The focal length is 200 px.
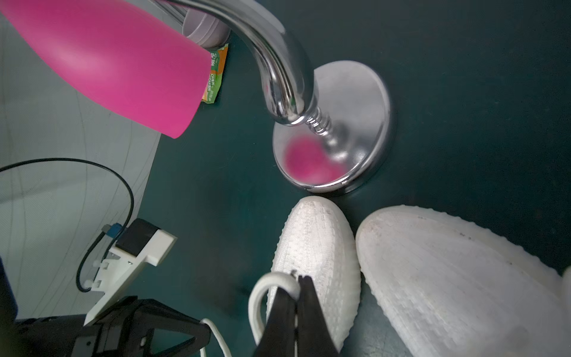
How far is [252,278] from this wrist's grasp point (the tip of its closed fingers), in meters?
0.184

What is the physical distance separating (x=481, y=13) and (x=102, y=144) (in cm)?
72.2

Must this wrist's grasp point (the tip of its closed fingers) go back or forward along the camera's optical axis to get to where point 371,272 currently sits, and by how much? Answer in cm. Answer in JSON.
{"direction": "forward", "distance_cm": 5.7}

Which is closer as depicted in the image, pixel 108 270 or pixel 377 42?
pixel 108 270

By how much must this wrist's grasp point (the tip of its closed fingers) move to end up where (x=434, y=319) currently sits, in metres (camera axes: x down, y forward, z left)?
(0.030, 0.025, -0.087)

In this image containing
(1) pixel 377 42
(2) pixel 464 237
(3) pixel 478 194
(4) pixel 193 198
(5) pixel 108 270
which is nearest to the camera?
(2) pixel 464 237

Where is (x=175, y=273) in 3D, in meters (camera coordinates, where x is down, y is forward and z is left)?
(0.162, 0.353, 0.202)

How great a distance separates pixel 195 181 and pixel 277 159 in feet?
0.710

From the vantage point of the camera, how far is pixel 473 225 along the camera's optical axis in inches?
5.27

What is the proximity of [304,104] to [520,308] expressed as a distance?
172 mm

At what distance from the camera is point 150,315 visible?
7.59 inches

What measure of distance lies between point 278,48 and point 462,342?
20.0 cm

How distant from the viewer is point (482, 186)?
0.513 feet

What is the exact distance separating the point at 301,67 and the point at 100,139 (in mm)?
589

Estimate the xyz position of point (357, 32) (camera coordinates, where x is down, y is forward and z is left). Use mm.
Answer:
(-171, 258, -88)

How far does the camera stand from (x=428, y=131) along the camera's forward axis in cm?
18.7

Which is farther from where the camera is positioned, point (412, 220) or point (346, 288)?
point (346, 288)

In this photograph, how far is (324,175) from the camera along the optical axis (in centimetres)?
21.3

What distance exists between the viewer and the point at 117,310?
18.6cm

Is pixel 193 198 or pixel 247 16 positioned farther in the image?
pixel 193 198

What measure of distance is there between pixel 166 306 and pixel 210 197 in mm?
160

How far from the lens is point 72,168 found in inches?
18.24

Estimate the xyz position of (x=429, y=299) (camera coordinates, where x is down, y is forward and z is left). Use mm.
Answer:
(72, 125, -88)

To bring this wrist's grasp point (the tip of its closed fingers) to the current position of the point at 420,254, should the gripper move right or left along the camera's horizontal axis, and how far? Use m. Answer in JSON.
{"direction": "right", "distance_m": 0.090}

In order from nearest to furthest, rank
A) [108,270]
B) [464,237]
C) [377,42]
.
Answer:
[464,237] → [108,270] → [377,42]

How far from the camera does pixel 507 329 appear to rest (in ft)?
0.325

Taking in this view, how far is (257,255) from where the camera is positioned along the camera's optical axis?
26.1cm
